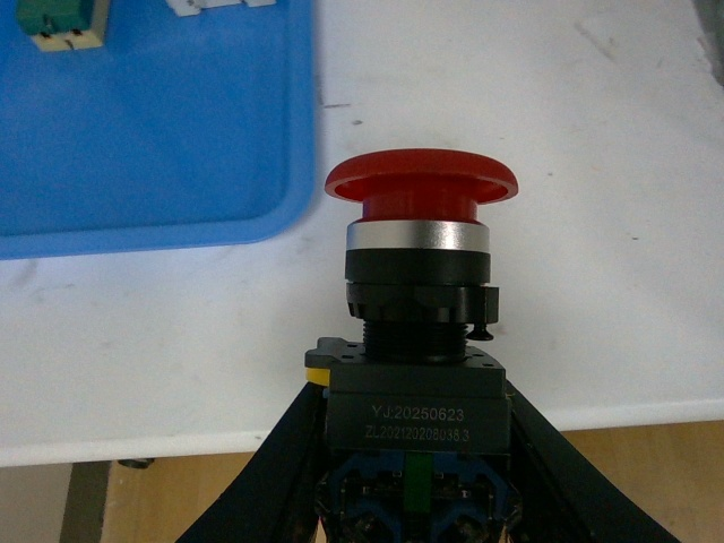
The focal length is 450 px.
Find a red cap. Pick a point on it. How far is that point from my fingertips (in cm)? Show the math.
Where the fingertips would meet: at (401, 373), depth ≈ 10.2 cm
Red cap: at (398, 183), depth ≈ 8.2 cm
Forward = object depth - fingertip depth = 8.2 - 10.2 = -2.0 cm
Right of the fingertips ≈ -0.2 cm
Down from the fingertips ≈ -3.8 cm
Distance = √(forward² + right² + down²) = √((-2.0)² + (-0.2)² + (-3.8)²) = 4.3 cm
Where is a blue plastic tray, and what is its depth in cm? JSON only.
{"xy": [224, 102], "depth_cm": 30.1}
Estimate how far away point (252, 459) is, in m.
0.070
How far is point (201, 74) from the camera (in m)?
0.310
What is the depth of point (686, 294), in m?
0.248
